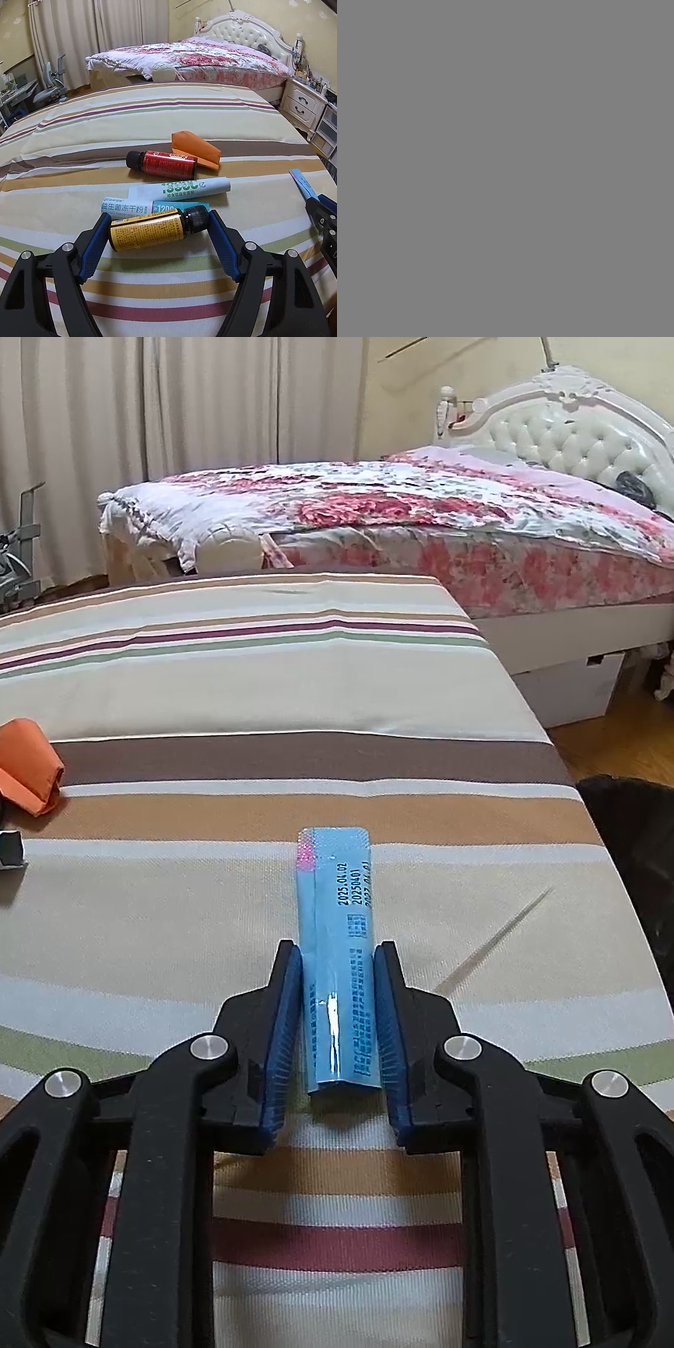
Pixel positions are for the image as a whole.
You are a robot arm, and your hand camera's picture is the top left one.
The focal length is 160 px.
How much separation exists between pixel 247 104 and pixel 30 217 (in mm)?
406

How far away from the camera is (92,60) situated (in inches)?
52.21

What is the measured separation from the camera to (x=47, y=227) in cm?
12.0

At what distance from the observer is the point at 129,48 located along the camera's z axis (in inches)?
52.22

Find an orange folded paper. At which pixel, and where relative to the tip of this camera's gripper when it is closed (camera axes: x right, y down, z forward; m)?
[195, 149], offset (0.038, -0.060, 0.042)

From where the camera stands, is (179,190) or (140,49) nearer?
(179,190)

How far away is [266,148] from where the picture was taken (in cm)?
19.3

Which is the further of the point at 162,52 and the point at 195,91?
the point at 162,52

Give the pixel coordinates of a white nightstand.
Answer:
[304, 104]

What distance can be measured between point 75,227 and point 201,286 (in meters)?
0.121

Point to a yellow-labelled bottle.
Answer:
(146, 229)

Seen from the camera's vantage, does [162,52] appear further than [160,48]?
No

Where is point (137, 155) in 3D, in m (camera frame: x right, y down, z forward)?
(-0.031, -0.013, 0.158)

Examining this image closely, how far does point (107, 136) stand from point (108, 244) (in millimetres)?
153

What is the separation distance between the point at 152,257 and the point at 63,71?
245.7 cm

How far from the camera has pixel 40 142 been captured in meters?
0.220

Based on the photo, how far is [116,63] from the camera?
788mm

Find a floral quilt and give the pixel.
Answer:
(190,59)

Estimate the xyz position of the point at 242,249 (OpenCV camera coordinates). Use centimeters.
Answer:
(4.0, 4.2, 7.0)

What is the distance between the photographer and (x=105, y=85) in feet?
4.377

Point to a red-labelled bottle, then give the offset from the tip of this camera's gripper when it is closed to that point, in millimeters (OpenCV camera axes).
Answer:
(162, 165), offset (2, -43, 21)

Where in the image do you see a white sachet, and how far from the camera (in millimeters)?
(183, 189), 138 millimeters

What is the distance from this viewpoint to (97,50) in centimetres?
190.3
